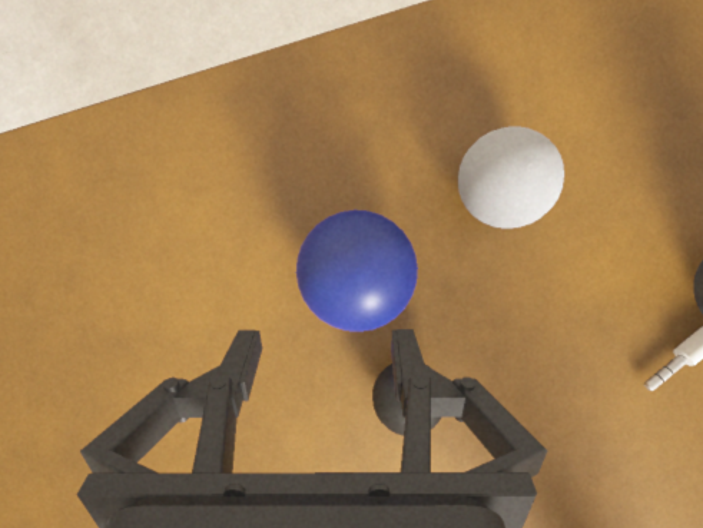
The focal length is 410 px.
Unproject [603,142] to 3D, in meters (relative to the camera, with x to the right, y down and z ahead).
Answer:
(0.163, -0.079, 0.265)

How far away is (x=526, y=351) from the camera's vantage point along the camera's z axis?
26.3 centimetres

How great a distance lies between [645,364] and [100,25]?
1.208 meters

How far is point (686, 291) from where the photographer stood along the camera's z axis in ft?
0.867

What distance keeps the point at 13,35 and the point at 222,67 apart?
1064 mm

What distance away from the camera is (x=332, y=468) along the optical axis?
26.2cm

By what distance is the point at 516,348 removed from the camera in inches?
10.36

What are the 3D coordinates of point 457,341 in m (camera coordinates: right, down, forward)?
(0.068, 0.049, 0.263)

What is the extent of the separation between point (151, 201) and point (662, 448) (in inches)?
14.29

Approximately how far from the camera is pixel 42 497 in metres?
0.260

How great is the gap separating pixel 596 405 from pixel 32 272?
367 mm

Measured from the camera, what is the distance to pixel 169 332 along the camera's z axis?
0.859ft

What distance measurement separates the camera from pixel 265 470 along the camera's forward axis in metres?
0.262

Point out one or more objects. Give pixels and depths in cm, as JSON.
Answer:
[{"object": "ball", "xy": [357, 271], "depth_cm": 19.6}, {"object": "plug", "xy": [689, 352], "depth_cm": 25.2}]

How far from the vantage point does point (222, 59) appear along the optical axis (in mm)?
965
